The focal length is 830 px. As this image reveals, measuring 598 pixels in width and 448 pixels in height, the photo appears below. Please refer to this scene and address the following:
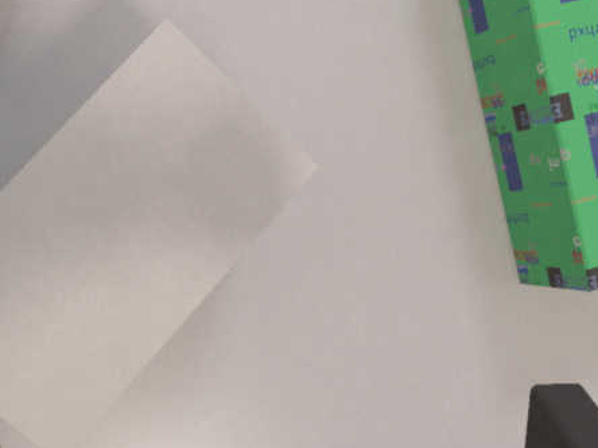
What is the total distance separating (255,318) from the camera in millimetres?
265

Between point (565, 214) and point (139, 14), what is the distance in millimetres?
145

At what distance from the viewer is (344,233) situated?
274 mm

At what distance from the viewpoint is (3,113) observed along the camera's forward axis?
9.59 inches

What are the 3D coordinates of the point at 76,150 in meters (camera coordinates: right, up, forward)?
(-0.050, 0.017, 0.187)

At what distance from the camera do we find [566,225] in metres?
0.258

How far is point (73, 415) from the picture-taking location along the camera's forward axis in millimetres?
187

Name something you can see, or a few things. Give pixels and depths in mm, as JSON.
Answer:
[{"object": "block", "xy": [103, 242], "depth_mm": 189}]

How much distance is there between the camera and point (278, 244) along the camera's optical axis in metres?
0.268

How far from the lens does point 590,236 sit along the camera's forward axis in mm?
254

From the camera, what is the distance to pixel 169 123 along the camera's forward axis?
0.194m

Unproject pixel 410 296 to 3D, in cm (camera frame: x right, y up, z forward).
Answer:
(3.8, -2.5, 28.1)

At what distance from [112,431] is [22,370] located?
75 millimetres
